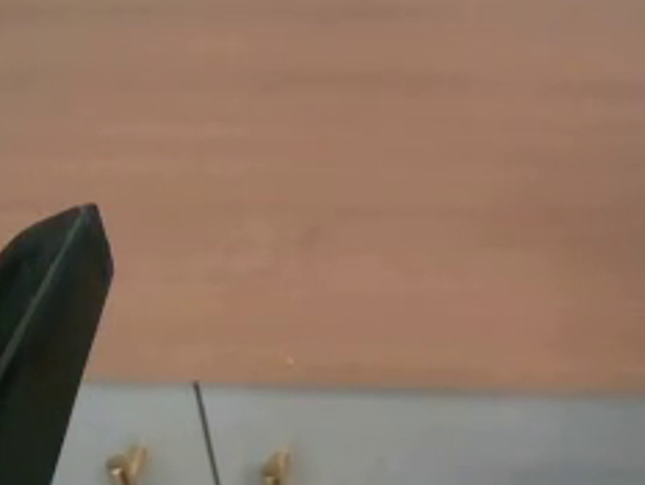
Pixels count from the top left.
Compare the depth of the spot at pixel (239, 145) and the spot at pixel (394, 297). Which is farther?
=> The spot at pixel (239, 145)
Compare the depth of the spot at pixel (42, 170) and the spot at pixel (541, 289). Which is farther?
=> The spot at pixel (42, 170)
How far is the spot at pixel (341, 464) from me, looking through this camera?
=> Approximately 496 millimetres
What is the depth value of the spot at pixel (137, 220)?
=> Approximately 512 millimetres
